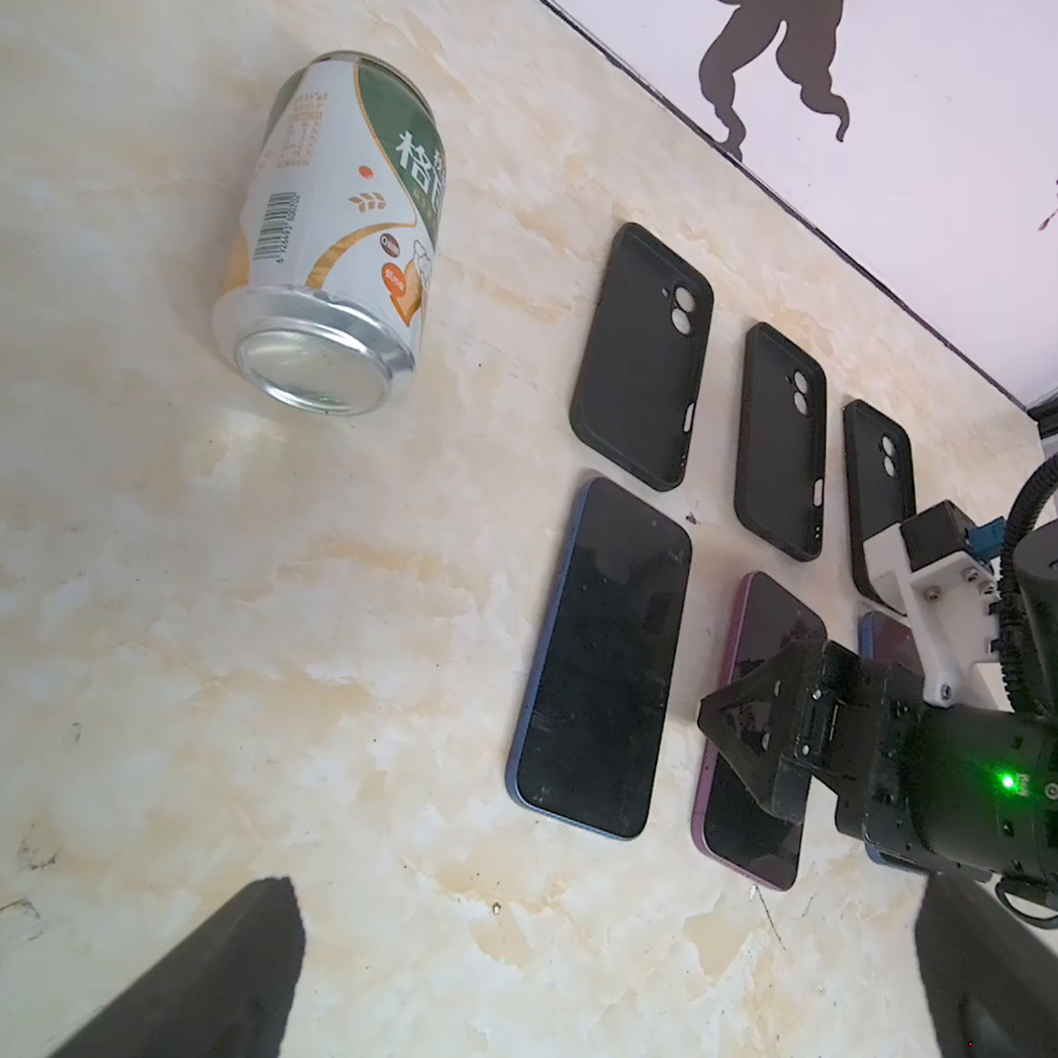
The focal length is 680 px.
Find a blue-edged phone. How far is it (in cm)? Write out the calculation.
Position in the image: (605, 659)
Edge pixels: (571, 822), (636, 498)
Apparent span = √((636 − 571)² + (822 − 498)²) = 330 px
Physical span ≈ 14.5 cm
Distance from the camera = focal length × physical span ÷ apparent span = 680 × 14.5 ÷ 330 = 29.9 cm
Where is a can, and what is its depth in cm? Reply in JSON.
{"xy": [322, 305], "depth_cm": 20.9}
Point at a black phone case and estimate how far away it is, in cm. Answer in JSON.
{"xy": [632, 411], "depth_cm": 36.8}
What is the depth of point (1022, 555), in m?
0.209
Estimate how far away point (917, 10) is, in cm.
47.4
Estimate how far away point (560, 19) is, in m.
0.463
